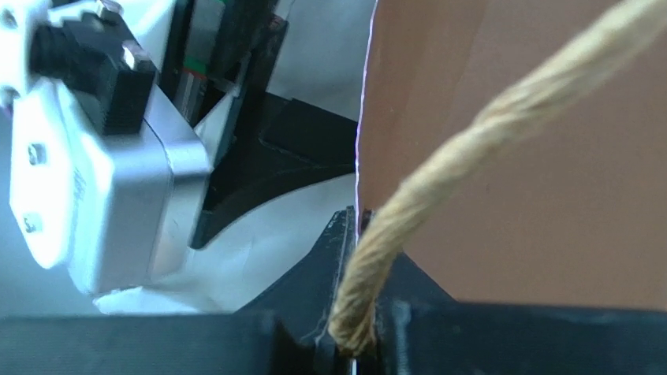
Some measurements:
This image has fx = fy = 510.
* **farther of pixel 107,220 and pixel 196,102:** pixel 196,102
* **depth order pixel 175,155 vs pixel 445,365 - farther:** pixel 175,155
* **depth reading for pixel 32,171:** 0.11 m
